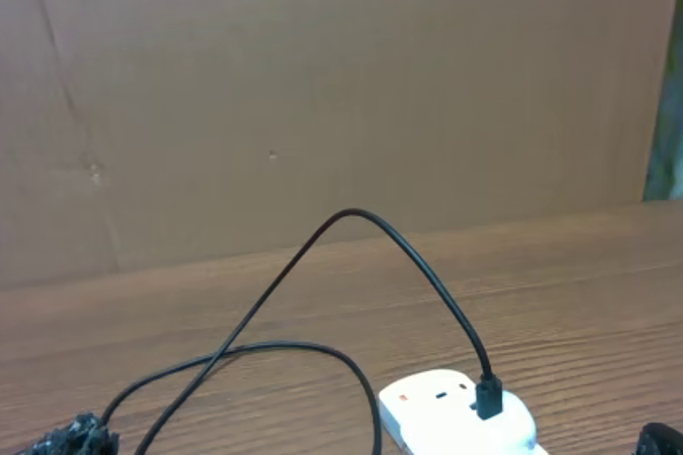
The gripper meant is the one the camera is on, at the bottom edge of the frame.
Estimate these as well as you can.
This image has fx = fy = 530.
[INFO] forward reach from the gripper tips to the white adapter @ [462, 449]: 13 centimeters
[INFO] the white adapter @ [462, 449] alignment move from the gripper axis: 4 centimeters right; 13 centimeters down
